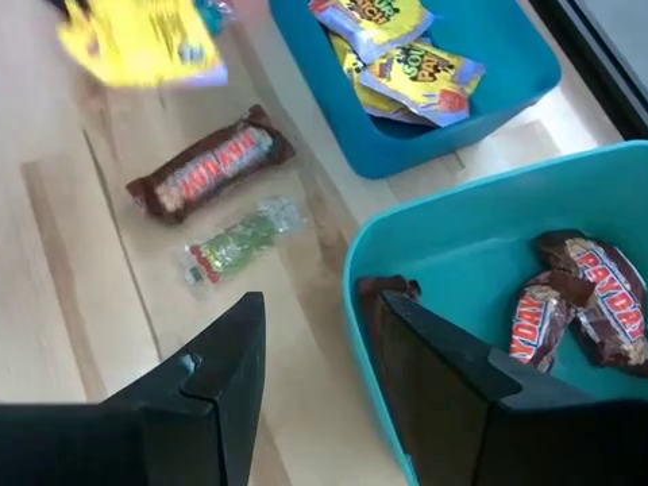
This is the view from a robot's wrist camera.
**In image terms, is the teal bin at x=455, y=257 left of the end effector? Write 1 for yes and 0 for no.**
0

**Along the tool's pointing axis, how far past the tip is the teal bin at x=455, y=257, in centimeters? Leave out the unit.**
16.3

